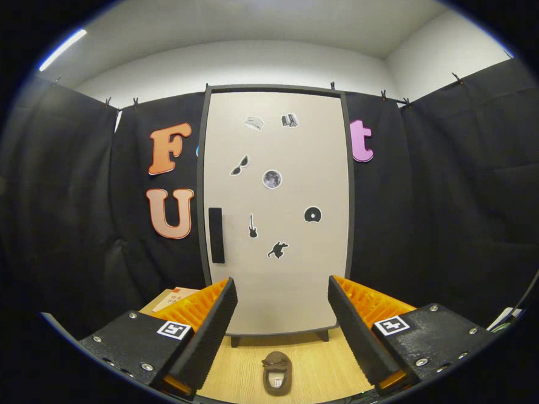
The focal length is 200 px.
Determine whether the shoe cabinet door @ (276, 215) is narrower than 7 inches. no
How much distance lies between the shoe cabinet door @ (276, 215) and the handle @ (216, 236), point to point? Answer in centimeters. Best guess: 15 centimeters.
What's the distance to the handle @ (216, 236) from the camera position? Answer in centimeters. I'd say 41 centimeters.
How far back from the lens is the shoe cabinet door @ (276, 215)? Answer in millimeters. It's roughly 450 millimeters from the lens.
